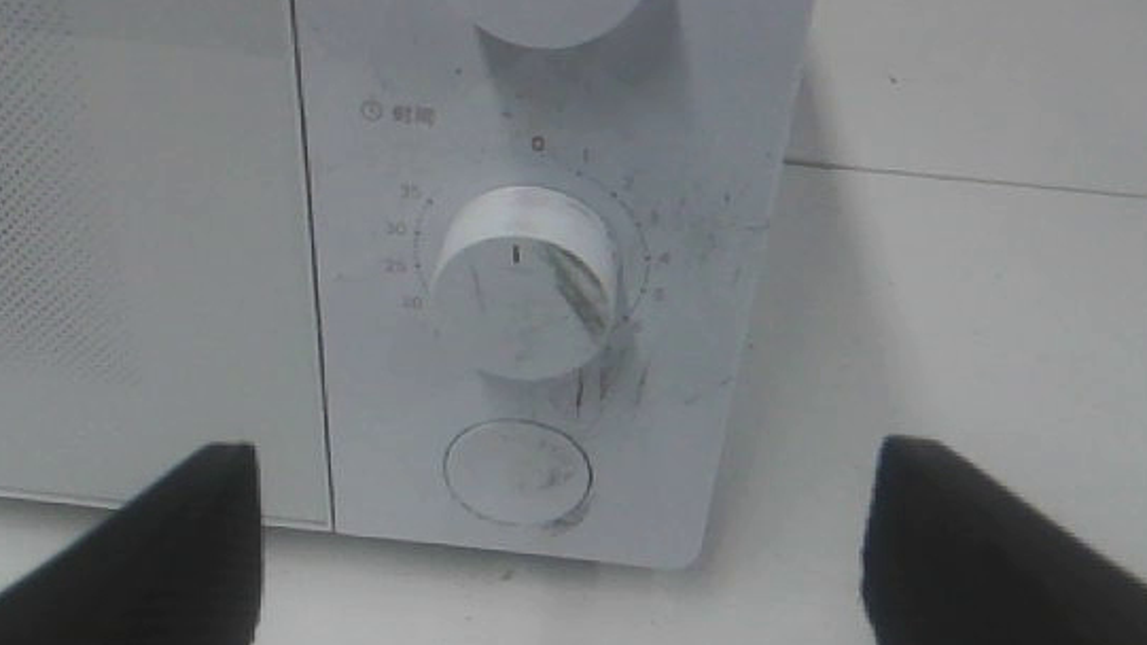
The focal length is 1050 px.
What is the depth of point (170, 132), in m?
0.21
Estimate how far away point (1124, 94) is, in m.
0.58
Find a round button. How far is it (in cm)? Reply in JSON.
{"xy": [518, 474], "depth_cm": 25.6}
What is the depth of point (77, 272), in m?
0.23
